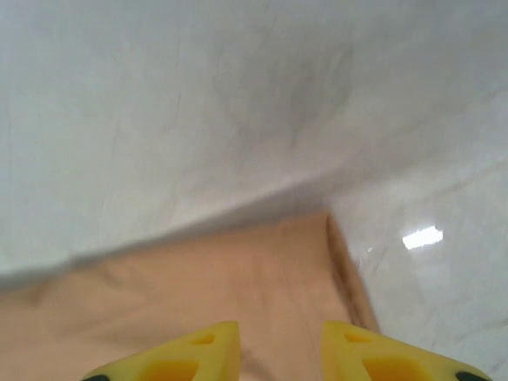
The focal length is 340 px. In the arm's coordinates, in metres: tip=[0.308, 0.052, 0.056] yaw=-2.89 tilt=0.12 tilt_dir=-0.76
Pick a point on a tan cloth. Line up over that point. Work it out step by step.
Tan cloth: at (283, 277)
Where the gripper would land: (286, 259)
Error right in the picture ≈ -0.001 m
Error up in the picture ≈ -0.009 m
Picture right, in the arm's axes = (cos(yaw), sin(yaw)) = (cos(-2.89), sin(-2.89)) = (-0.969, -0.249)
Picture up, in the arm's axes = (-sin(yaw), cos(yaw)) = (0.249, -0.969)
Move = error right × picture right + error up × picture up = -0.001 × (-0.969, -0.249) + (-0.009) × (0.249, -0.969) = (-0.001, 0.009) m
Target = tip + move = (0.308, 0.052) + (-0.001, 0.009) = (0.307, 0.061) m
Length of the move = √((-0.001)² + 0.009²) = 0.009 m
Lined up already (within 0.02 m)? 0.009 < 0.02, so yes
